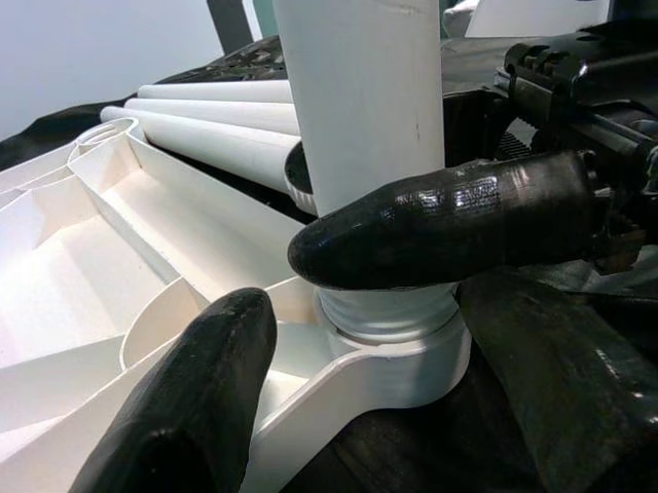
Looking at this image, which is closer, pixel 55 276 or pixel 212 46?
pixel 55 276

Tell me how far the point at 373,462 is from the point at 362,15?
0.373ft

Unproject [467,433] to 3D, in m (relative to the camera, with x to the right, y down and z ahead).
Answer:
(0.038, 0.054, 0.119)

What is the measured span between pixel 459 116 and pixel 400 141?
7.0 centimetres

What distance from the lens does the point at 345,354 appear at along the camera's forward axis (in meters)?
0.12

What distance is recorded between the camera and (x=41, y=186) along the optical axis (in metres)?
0.30

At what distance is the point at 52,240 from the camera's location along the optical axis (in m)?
0.29

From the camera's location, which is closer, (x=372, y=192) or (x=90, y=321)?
(x=372, y=192)

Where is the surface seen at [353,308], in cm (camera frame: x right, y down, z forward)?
(0.5, 1.7, 11.7)

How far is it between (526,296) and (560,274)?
0.295 feet

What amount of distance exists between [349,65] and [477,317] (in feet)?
0.20

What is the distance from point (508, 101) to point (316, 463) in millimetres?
136

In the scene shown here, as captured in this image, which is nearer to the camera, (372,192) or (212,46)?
(372,192)

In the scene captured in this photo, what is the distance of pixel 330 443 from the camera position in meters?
0.12

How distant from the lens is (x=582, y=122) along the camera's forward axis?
0.11 meters

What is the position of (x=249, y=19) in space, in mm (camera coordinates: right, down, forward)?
(-159, -429, 773)

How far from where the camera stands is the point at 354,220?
92 mm

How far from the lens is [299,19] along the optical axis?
8.9cm

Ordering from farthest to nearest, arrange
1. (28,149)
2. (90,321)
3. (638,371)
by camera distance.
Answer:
(28,149) > (90,321) > (638,371)

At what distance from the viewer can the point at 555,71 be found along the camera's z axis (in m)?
0.12

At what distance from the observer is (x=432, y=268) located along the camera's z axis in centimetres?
9.0

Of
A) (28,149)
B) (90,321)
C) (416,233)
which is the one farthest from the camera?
(28,149)
